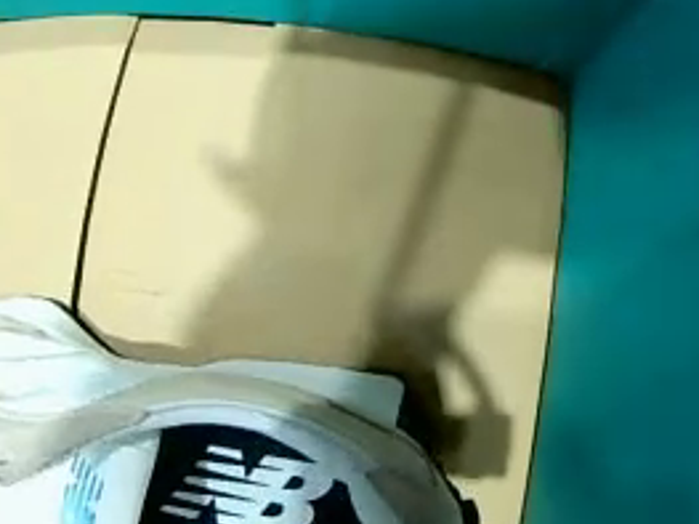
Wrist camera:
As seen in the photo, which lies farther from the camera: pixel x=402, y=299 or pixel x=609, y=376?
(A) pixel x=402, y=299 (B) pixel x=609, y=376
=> A
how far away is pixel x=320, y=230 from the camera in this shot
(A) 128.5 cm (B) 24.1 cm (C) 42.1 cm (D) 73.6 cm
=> B
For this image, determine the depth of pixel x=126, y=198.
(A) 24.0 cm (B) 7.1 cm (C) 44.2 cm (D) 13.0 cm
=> A
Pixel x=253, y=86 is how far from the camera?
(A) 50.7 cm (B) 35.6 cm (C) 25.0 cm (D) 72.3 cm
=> C
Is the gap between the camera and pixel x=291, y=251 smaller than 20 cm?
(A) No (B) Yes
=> A
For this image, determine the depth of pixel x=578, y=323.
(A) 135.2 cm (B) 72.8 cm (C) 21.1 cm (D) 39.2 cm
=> C
